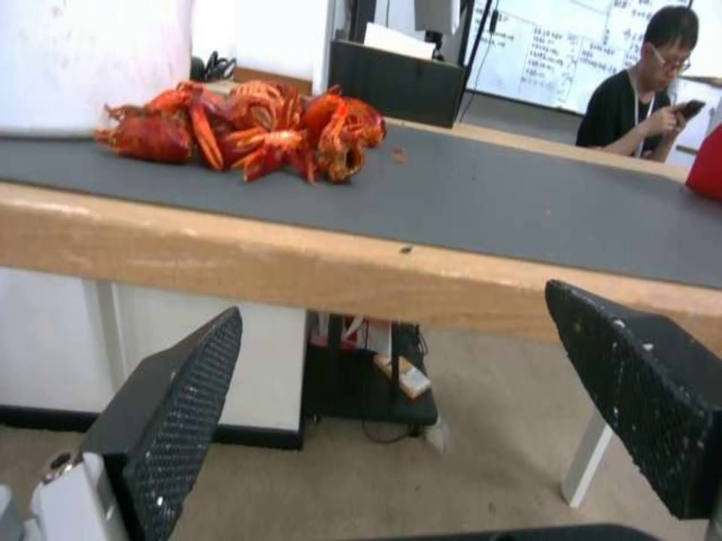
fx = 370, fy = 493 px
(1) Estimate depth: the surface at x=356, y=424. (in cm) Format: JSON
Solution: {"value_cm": 118.4}
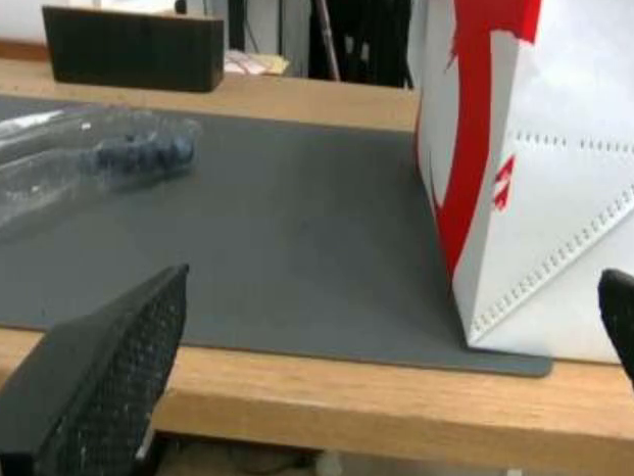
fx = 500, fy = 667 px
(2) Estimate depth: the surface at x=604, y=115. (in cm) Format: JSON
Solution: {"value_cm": 23.5}
